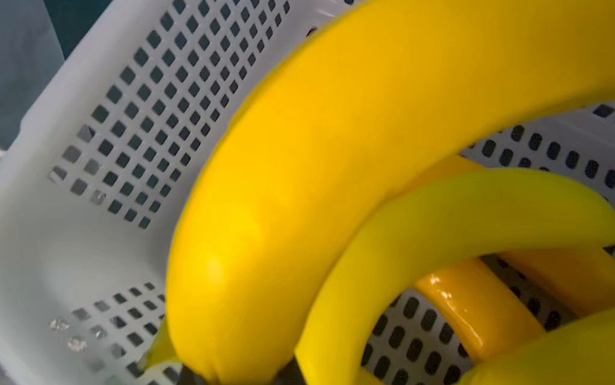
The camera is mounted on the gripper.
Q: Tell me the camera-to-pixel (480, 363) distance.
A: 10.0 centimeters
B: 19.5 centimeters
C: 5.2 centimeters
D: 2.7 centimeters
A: B
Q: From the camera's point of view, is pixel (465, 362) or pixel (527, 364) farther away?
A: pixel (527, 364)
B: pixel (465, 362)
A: B
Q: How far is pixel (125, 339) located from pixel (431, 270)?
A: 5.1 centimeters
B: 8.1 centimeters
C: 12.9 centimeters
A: C
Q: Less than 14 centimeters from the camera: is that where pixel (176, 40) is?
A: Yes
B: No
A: B
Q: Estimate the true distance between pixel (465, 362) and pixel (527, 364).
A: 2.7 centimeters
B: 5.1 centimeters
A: B
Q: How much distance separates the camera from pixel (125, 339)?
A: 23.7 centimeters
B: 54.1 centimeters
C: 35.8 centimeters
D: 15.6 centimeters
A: D
